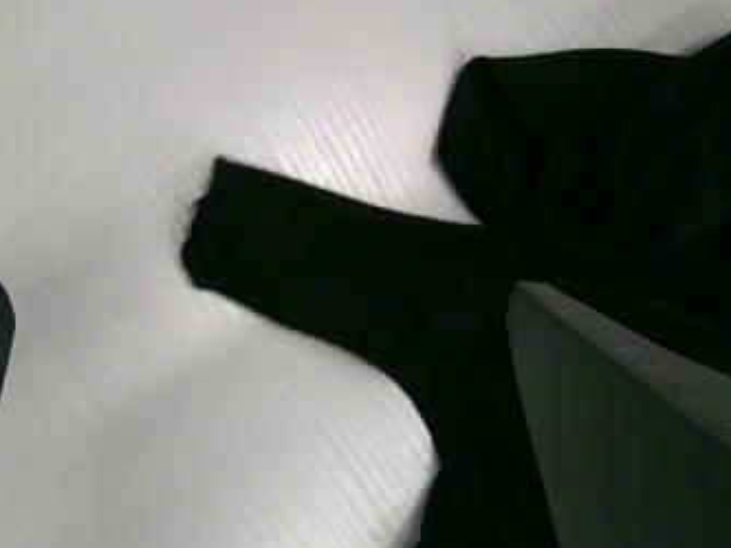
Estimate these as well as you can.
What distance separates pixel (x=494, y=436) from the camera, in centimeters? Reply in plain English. From where the picture was taken, pixel (x=494, y=436) is about 31.9 cm away.
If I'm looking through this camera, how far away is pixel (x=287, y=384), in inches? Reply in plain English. Seen from the camera, pixel (x=287, y=384) lies at a depth of 12.6 in.
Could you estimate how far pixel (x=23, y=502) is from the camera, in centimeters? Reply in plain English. Along the camera's viewing axis, pixel (x=23, y=502) is 29.6 cm out.
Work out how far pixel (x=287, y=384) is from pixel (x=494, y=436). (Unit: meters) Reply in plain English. Straight-line distance, pixel (x=287, y=384) to pixel (x=494, y=436): 0.076 m.
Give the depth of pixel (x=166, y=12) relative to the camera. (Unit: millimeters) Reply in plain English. In this image, the depth of pixel (x=166, y=12) is roughly 311 mm.
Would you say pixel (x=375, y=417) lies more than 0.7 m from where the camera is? No
